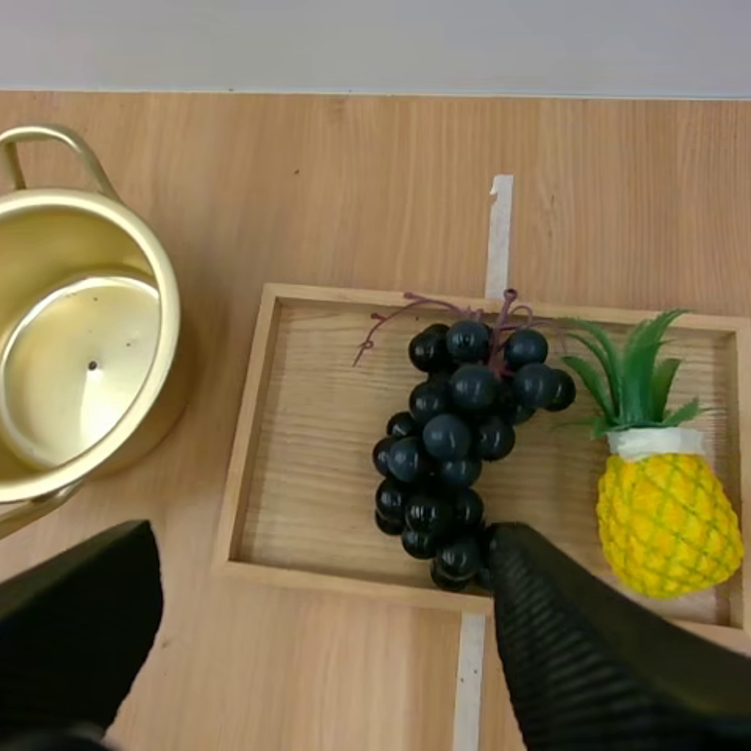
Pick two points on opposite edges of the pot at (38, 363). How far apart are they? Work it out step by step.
True size ≈ 19.5 cm
Edges: (39, 125), (39, 517)
Apparent size = 517 − 125 = 392 px
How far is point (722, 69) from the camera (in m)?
0.346
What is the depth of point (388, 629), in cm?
31.1
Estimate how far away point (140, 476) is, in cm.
34.8
